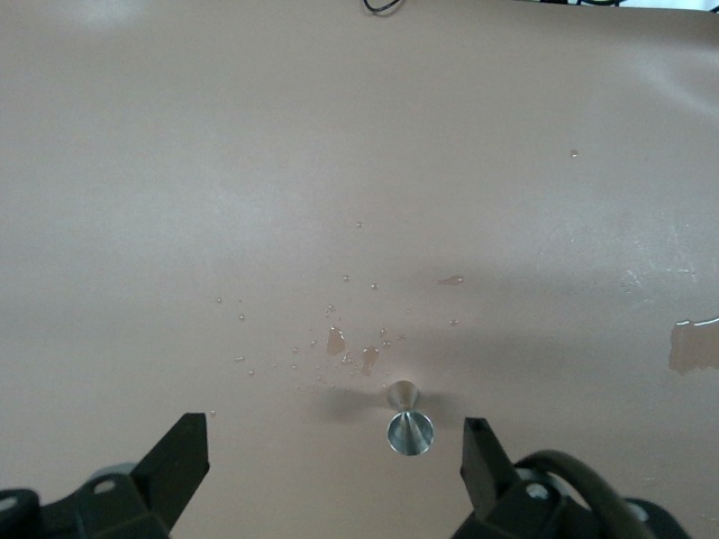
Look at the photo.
### Say whether the spot at (267, 149) is located less than 70 cm from the camera that shot this.
yep

### Depth estimate for the spot at (338, 128), please. No need to be exact.
54 cm

### Distance of the spot at (160, 285) from the lens? No need to be exact.
55 cm

### does the spot at (519, 348) exceed 130 cm in distance from the camera
nope

### What is the distance between the camera and the spot at (154, 429)? No need to be exact.
57 cm

